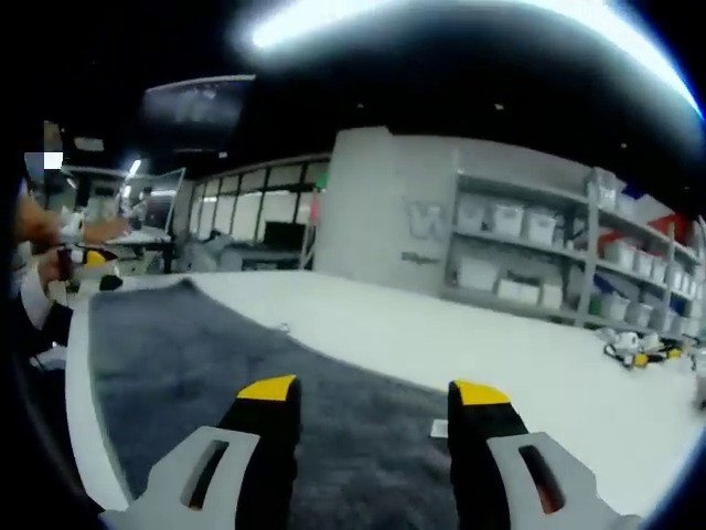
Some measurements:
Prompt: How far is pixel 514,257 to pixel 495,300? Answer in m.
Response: That's roughly 0.692m.

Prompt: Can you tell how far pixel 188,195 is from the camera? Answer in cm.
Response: The depth is 418.9cm.

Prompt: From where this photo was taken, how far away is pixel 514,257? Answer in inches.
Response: Close to 90.3in.

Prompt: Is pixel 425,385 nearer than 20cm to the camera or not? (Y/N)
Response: N

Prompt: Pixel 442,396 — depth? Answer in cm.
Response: It's about 26.4cm away.

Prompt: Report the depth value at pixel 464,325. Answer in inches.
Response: Around 26.0in.

